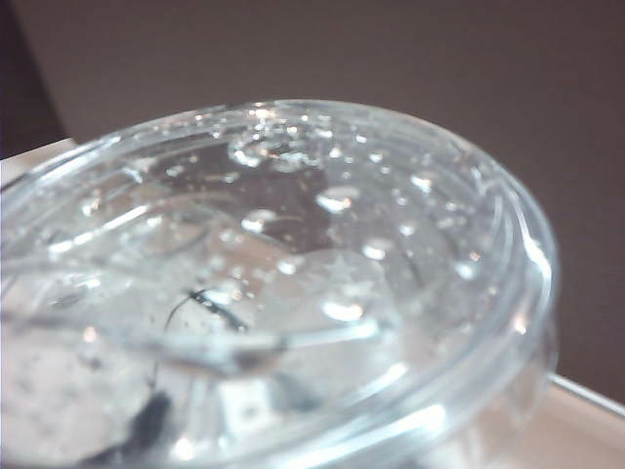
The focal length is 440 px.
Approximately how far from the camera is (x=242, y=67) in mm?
464

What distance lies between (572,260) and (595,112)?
0.109 meters

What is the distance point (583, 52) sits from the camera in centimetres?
26.0

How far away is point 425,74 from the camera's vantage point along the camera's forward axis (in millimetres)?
333

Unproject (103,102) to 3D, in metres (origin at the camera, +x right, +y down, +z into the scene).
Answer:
(-0.350, -0.213, 0.727)

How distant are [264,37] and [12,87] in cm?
77.2

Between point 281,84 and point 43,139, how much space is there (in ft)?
2.593

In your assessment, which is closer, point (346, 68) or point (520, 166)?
point (520, 166)

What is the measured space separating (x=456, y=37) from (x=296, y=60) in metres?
0.158

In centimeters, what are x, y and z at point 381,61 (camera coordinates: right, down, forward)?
(5.0, -13.6, 35.3)

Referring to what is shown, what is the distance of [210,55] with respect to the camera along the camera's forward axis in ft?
1.601

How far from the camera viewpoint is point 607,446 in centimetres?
35.5

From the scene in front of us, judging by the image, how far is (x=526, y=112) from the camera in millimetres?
298

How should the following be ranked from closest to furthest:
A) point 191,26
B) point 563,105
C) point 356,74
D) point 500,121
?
1. point 563,105
2. point 500,121
3. point 356,74
4. point 191,26

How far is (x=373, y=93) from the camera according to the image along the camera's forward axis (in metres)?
0.372

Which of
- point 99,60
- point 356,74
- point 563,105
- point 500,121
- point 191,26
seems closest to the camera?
point 563,105

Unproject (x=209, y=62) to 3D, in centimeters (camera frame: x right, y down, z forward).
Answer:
(-12.1, -19.0, 49.5)

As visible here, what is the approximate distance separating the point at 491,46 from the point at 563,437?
311 mm

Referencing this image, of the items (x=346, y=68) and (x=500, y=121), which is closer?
(x=500, y=121)

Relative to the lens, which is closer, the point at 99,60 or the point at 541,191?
the point at 541,191

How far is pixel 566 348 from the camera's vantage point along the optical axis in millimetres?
365

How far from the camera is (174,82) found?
1.841 ft

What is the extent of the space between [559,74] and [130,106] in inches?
23.46
